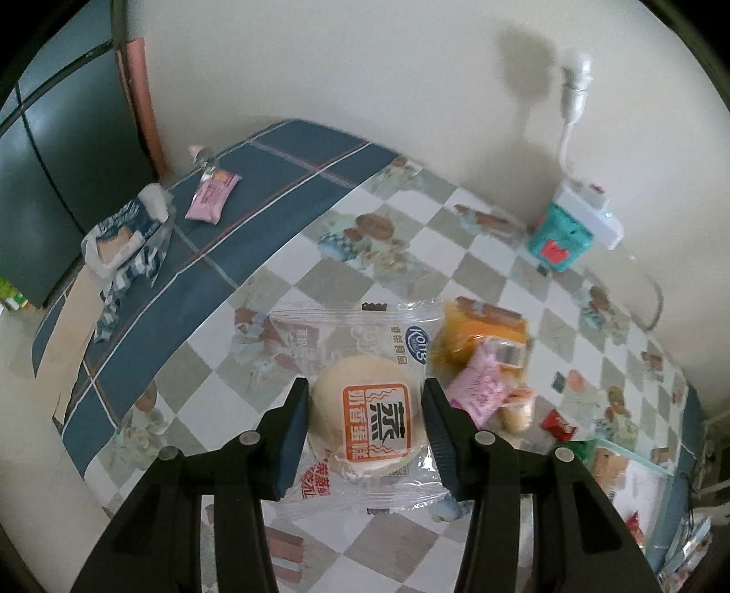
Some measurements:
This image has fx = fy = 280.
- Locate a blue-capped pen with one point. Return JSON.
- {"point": null}
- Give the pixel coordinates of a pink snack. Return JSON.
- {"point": [212, 198]}
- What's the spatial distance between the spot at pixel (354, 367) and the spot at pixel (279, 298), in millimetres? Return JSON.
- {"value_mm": 200}
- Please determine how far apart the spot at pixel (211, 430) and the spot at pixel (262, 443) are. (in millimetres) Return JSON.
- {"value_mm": 193}
